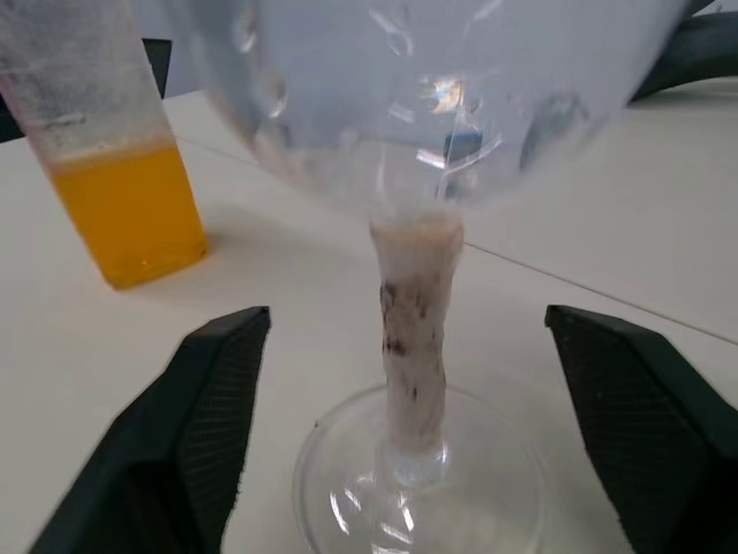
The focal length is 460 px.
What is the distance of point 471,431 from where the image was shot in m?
0.135

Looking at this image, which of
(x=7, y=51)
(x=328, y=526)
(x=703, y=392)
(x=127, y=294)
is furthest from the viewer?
(x=127, y=294)

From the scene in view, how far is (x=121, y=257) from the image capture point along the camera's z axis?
8.74 inches

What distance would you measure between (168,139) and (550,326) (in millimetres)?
196

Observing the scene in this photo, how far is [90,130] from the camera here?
193 mm

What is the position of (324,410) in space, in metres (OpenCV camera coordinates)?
(-0.015, 0.044, 0.151)

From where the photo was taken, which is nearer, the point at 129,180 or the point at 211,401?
the point at 211,401

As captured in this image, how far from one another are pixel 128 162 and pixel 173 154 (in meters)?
0.022

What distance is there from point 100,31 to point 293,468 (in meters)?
0.184

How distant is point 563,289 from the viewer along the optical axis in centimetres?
19.3

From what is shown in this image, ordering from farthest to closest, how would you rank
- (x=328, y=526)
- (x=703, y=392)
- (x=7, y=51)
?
(x=7, y=51), (x=328, y=526), (x=703, y=392)

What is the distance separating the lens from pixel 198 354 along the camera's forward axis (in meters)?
0.071

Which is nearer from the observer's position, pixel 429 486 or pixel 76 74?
pixel 429 486

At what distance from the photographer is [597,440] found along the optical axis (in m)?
0.082

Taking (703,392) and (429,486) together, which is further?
(429,486)

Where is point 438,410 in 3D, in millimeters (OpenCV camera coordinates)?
(17, 33, 111)

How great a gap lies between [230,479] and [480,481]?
3.09 inches

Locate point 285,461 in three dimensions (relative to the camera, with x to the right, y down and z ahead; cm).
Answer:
(-2.5, 5.6, 13.6)

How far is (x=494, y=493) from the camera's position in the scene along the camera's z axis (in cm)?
12.1

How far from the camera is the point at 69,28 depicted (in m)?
0.173

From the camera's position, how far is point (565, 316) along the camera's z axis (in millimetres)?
95
